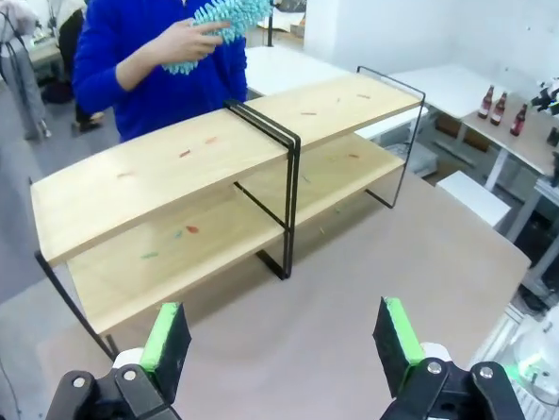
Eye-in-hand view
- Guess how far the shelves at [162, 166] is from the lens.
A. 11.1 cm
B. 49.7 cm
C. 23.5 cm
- B
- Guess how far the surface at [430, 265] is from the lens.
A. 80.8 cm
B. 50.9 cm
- A
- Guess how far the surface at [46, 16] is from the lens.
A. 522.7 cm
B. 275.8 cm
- B
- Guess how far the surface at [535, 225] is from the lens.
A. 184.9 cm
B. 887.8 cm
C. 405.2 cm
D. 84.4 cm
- A
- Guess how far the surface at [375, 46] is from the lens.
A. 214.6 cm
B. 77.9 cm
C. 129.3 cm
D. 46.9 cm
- A
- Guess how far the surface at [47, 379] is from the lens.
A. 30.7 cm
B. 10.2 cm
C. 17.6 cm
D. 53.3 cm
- D
